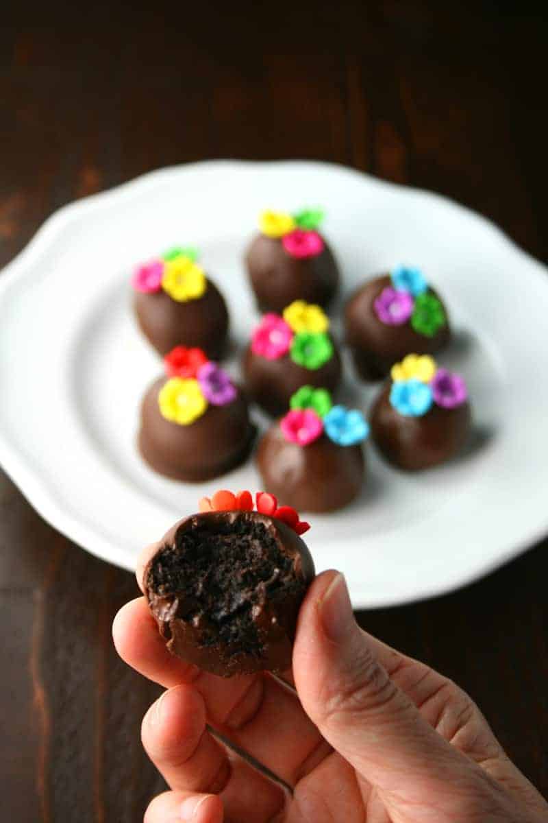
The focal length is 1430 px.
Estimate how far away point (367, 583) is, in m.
0.381
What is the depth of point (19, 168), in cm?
53.0
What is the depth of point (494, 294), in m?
0.485
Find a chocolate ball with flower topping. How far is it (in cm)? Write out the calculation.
Pixel: (194, 420)
Edges: (188, 349), (198, 481)
Span in the image = √((198 - 188)² + (481 - 349)²) = 132 px
Physical span ≈ 3.9 cm
Depth = focal length · physical span / span in the image = 1430 · 3.9 / 132 = 42.2 cm
